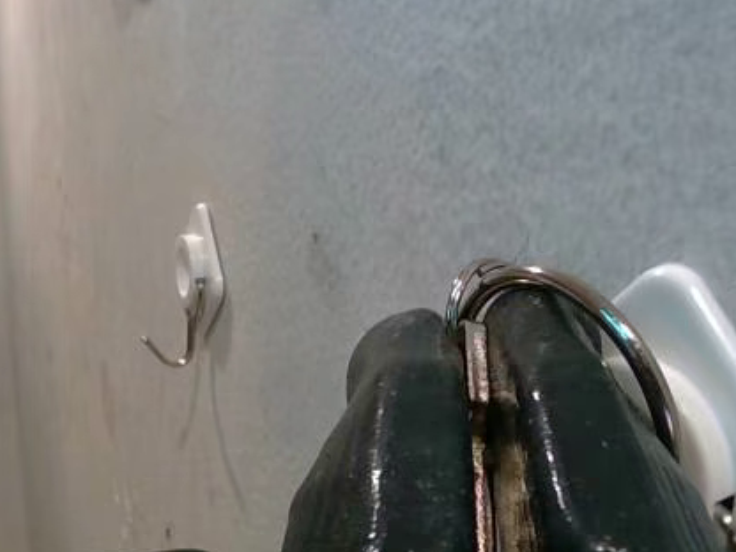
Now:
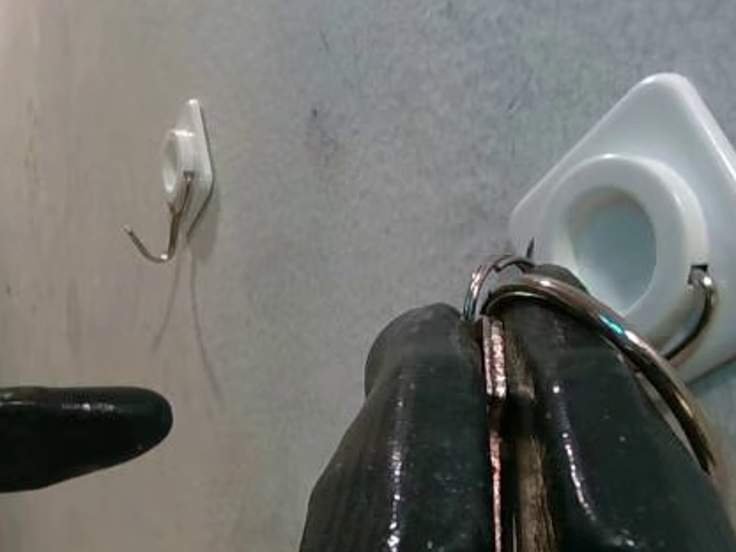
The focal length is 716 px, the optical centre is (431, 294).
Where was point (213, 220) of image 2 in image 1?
[227, 326]
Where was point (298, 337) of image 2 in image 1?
hidden
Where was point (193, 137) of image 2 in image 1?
[203, 241]
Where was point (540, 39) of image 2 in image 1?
[536, 201]
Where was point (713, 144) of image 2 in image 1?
[732, 355]
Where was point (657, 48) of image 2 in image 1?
[662, 231]
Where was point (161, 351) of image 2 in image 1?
[188, 448]
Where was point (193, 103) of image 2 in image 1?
[202, 207]
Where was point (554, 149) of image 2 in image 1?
hidden
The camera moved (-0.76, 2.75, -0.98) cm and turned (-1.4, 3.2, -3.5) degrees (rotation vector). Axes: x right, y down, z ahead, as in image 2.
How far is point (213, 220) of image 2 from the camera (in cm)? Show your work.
Same point in image 1: (227, 326)
Lens distortion: small
With the camera's turn undone = (227, 326) rotated by (1.4, -3.2, 3.5) degrees = (182, 295)
Shift in y = 295 − 220 = 75 px
Pixels from centre = 295 − 294 = 1 px
Depth = (focal length × move down − pixels from centre × move ahead) / shift = (716 × 2.75 − 1 × (-0.98)) / 75 = (1969 − (-0.98)) / 75 = 1969.98 / 75 = 26.3 cm
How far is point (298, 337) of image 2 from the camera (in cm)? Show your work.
Same point in image 1: hidden, so can't triangulate
Depth by eye ≈ 20.4 cm
